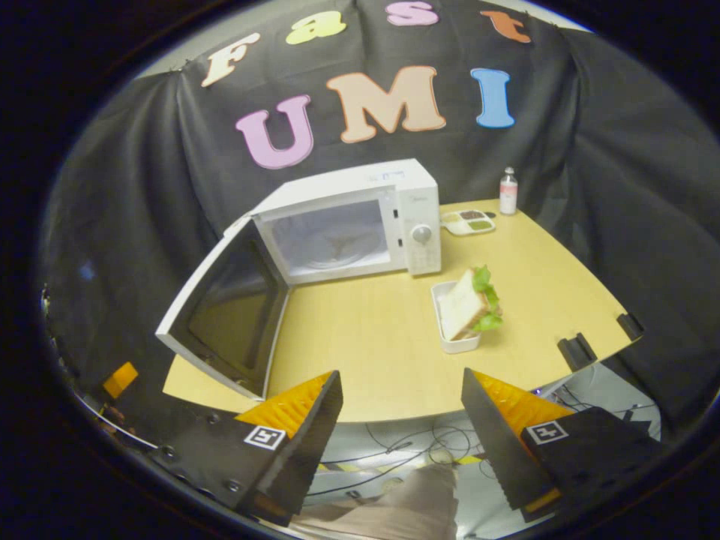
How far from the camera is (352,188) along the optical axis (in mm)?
498

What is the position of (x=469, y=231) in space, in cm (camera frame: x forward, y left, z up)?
(67.6, -33.3, 13.9)

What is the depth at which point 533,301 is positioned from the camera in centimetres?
41.3

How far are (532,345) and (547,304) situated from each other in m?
0.126

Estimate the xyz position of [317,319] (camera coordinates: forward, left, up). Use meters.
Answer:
(0.541, 0.101, -0.128)

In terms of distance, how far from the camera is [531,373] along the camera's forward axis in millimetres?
291

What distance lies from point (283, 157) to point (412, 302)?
719 mm

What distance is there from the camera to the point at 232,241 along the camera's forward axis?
1.368 ft

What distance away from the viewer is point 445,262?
1.954 ft

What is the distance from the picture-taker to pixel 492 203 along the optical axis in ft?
2.613

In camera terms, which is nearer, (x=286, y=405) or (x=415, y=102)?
(x=286, y=405)

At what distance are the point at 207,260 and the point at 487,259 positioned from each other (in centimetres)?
63.8

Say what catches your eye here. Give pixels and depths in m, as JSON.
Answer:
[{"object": "small bottle", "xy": [508, 191], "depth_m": 0.649}, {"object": "wooden table", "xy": [383, 352], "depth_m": 0.424}, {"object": "small white tray", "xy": [452, 340], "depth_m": 0.372}, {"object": "white microwave", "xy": [368, 196], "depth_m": 0.473}, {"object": "divided dish", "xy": [468, 221], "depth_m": 0.720}]

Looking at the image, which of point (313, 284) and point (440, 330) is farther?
point (313, 284)

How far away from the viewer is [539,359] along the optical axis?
30.6cm

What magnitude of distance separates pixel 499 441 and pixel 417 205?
454 mm

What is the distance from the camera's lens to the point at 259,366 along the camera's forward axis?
1.359 ft

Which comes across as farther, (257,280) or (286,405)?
(257,280)
